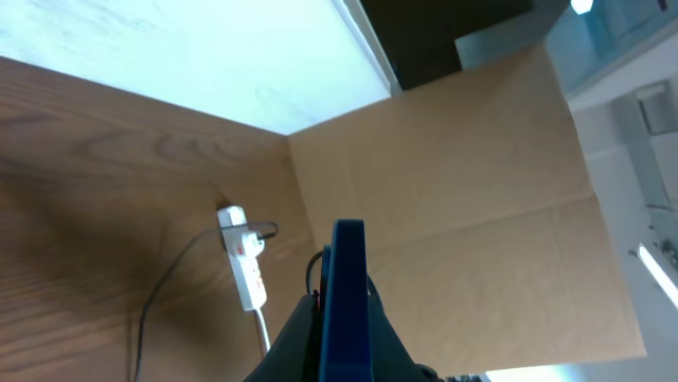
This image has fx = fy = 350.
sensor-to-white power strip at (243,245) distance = 65 cm
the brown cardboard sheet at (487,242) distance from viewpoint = 92 cm
